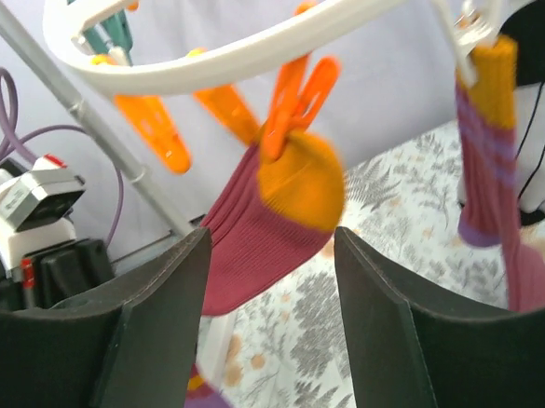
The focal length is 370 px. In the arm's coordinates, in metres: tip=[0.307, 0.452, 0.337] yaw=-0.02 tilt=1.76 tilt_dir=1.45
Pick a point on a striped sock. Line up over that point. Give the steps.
Striped sock: at (501, 212)
Spot straight below the gripper: below the image
Gap right in the image ≈ 0.103 m
Gap up in the image ≈ 0.054 m
Image right, in the arm's axes = (cos(yaw), sin(yaw)) = (cos(-0.02), sin(-0.02)) = (1.000, -0.020)
Image up, in the arm's axes = (-sin(yaw), cos(yaw)) = (0.020, 1.000)
Move = gap right × image right + gap up × image up = 0.103 × (1.000, -0.020) + 0.054 × (0.020, 1.000) = (0.104, 0.052) m
Goal = tip + move = (0.307, 0.452) + (0.104, 0.052) = (0.411, 0.504) m
Distance to move = √(0.104² + 0.052²) = 0.116 m
Lined up before the move (within 0.02 m)? 0.116 ≥ 0.02, so no
